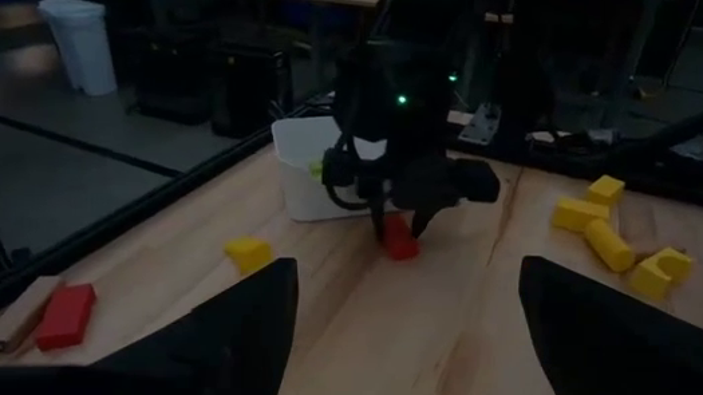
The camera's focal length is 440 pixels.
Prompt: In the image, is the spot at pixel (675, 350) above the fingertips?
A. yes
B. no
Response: B. no

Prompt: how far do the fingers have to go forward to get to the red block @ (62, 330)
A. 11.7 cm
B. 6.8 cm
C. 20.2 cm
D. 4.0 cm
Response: C. 20.2 cm

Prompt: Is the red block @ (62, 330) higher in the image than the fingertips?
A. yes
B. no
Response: B. no

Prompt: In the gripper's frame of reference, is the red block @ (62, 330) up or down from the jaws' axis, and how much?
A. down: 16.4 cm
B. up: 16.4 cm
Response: A. down: 16.4 cm

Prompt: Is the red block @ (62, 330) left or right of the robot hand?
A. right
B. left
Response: B. left

